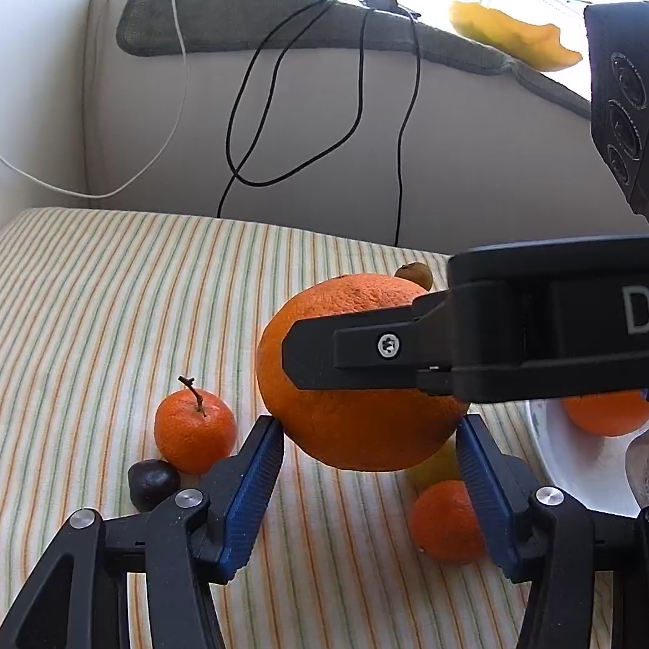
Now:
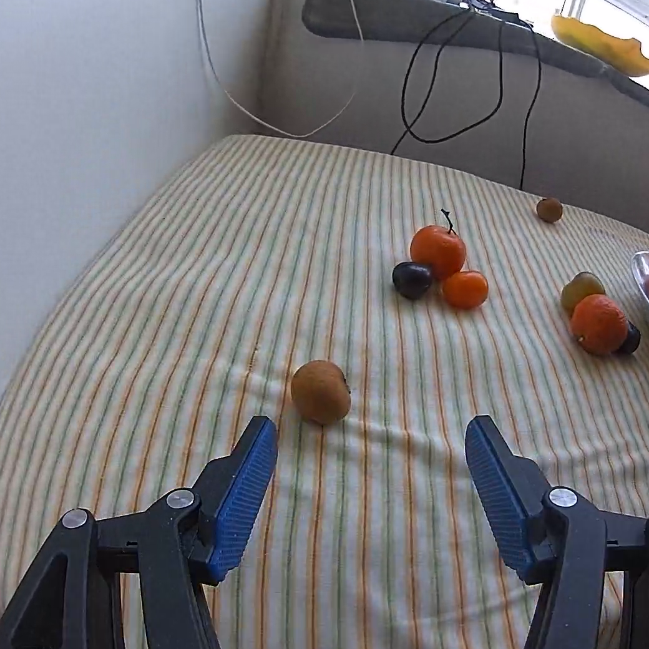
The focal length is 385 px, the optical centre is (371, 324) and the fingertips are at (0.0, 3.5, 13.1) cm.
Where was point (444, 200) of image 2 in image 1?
[246, 293]
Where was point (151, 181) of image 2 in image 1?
out of view
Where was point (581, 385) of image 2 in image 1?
[411, 627]
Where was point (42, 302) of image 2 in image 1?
out of view
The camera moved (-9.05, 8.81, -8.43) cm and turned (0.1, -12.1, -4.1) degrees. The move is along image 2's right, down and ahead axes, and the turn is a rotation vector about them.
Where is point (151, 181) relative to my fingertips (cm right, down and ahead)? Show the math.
In image 1: out of view, so can't triangulate
Estimated depth ≈ 25.7 cm
Right of the camera ≈ -17.7 cm
Down from the camera ≈ -11.5 cm
Offset = (right, down, depth) - fingertips = (-17.7, -11.5, 25.7) - (0.0, 3.5, 13.1) = (-17.7, -15.0, 12.6) cm
Between the fingers? no
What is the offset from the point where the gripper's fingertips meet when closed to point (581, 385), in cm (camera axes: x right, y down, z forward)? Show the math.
In image 1: (411, 627)
Lens distortion: too large to triangulate
Estimated depth ≈ 19.9 cm
Right of the camera ≈ 12.3 cm
Down from the camera ≈ 3.5 cm
Offset = (right, down, depth) - fingertips = (12.3, 3.5, 19.9) - (0.0, 3.5, 13.1) = (12.3, 0.0, 6.8) cm
Between the fingers? no
